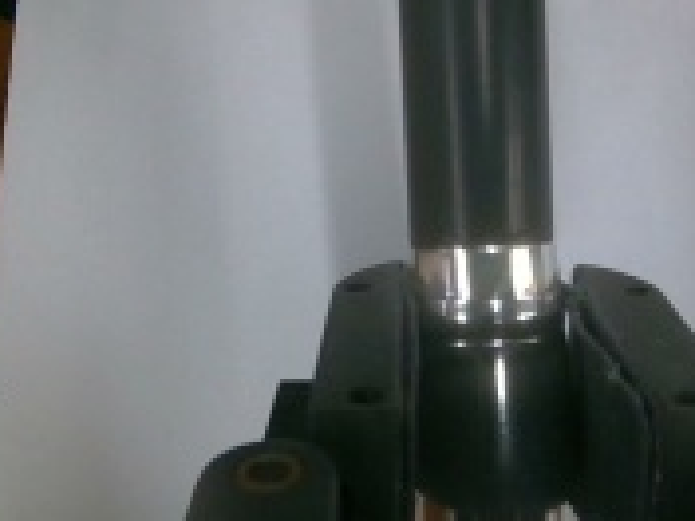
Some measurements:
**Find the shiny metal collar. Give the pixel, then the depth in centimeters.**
(483, 282), 8 cm

